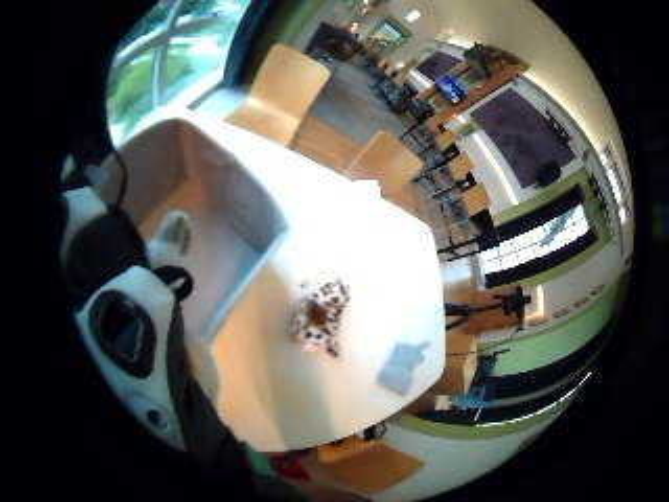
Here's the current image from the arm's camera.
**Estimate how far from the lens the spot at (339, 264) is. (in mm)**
About 385 millimetres from the camera.

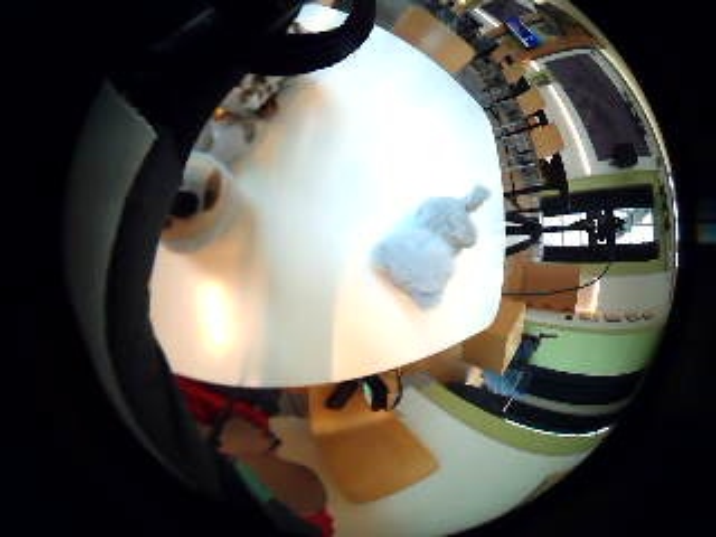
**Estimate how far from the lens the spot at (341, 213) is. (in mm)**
About 192 millimetres from the camera.

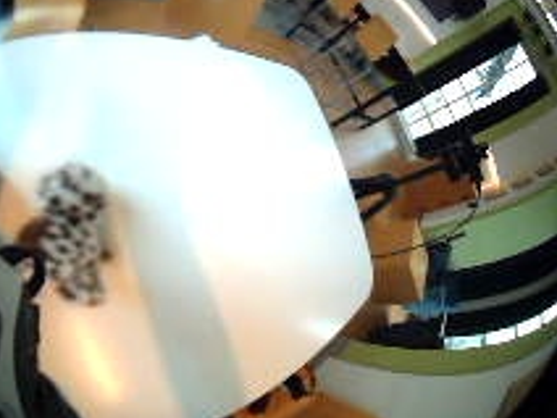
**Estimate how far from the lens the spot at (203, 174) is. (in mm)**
About 307 millimetres from the camera.

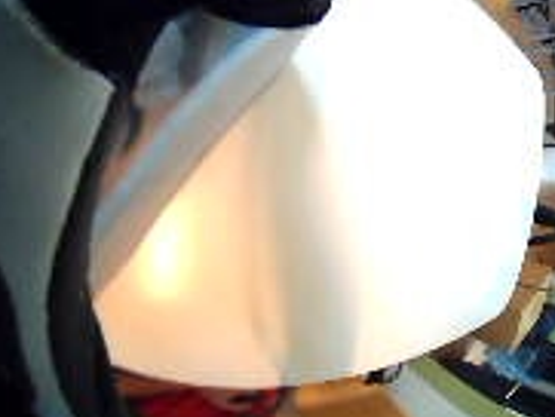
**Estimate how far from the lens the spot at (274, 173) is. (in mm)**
About 256 millimetres from the camera.

